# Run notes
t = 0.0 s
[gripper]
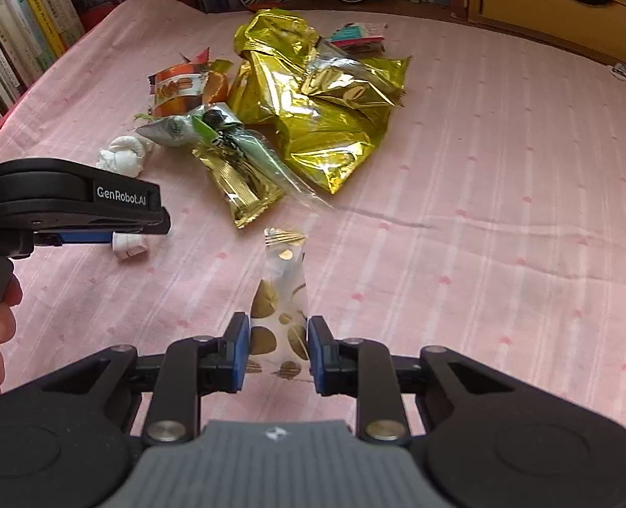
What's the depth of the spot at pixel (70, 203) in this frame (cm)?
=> 11.9 cm.
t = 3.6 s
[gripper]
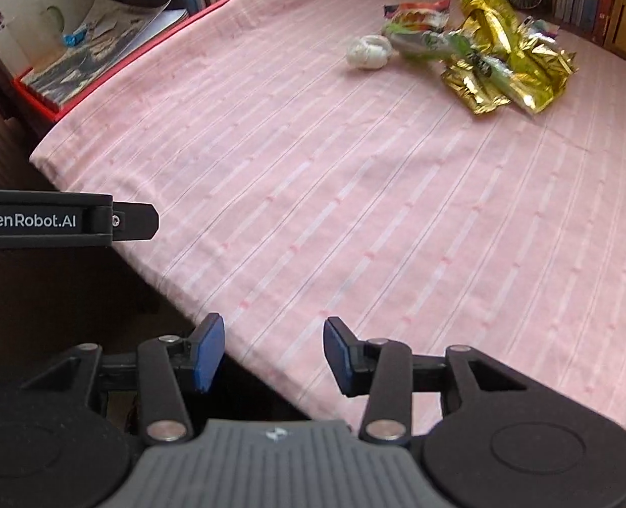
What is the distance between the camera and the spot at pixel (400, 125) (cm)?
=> 29.8 cm.
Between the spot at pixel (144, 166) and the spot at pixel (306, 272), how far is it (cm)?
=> 19.0 cm.
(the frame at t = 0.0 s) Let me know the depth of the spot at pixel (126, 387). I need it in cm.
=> 7.5 cm.
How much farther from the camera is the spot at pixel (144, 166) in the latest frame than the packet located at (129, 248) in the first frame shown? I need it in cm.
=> 8.6 cm.
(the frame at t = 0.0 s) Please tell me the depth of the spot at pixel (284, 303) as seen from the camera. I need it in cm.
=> 13.9 cm.
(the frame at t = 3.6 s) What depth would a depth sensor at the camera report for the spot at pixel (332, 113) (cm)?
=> 31.6 cm.
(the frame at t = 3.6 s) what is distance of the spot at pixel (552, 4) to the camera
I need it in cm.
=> 39.7 cm.
